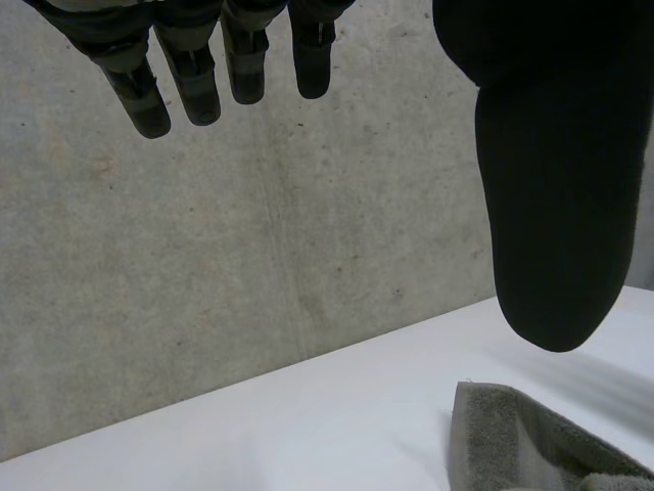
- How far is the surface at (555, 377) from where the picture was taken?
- Maybe 572 mm.
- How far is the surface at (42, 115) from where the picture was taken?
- Maybe 574 mm.
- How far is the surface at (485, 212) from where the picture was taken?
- Maybe 858 mm.
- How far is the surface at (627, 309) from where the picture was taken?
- Maybe 750 mm.
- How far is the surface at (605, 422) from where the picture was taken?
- Maybe 469 mm.
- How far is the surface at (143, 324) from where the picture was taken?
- Maybe 653 mm.
